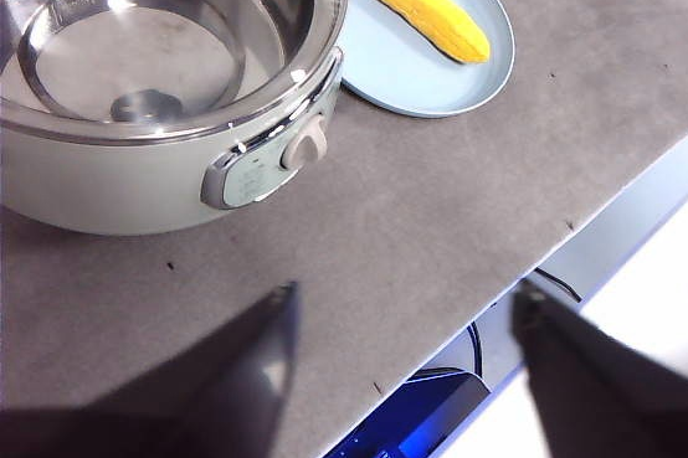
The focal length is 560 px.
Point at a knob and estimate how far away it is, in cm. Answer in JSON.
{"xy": [307, 147], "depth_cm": 33.8}
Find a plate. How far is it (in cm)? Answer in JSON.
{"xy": [393, 66], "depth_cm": 49.2}
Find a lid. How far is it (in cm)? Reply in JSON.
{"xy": [186, 40], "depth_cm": 40.4}
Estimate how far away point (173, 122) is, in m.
0.264
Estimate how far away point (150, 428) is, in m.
0.070
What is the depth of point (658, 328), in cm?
46.6
